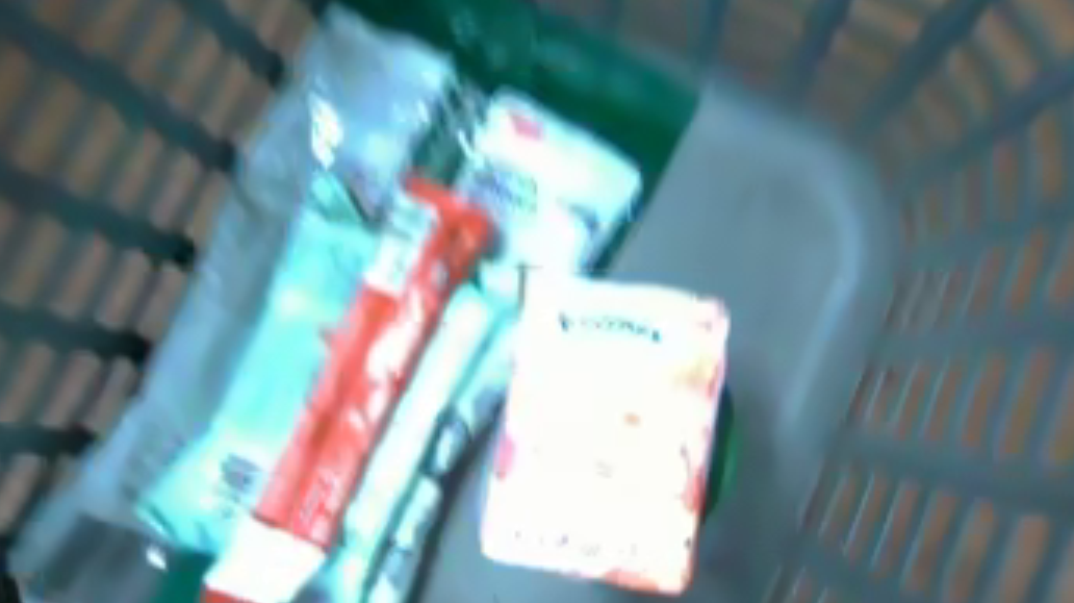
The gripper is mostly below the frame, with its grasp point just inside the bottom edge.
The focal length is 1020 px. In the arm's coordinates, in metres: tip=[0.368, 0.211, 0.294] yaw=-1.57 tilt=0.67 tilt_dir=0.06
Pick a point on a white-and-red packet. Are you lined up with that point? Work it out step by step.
White-and-red packet: at (601, 432)
Going straight down, the gripper lands at: (620, 509)
Gap right in the image ~ -0.004 m
Gap up in the image ~ 0.018 m
Image right, in the arm's axes = (cos(yaw), sin(yaw)) = (cos(-1.57), sin(-1.57)) = (0.001, -1.000)
Image up, in the arm's axes = (-sin(yaw), cos(yaw)) = (1.000, 0.001)
Move = gap right * image right + gap up * image up = -0.004 * (0.001, -1.000) + 0.018 * (1.000, 0.001) = (0.018, 0.004) m
New position = tip + move = (0.368, 0.211) + (0.018, 0.004) = (0.386, 0.215) m
Distance to move = sqrt(0.018**2 + 0.004**2) = 0.018 m
Lined up (within 0.02 m)? 0.018 < 0.02, so yes
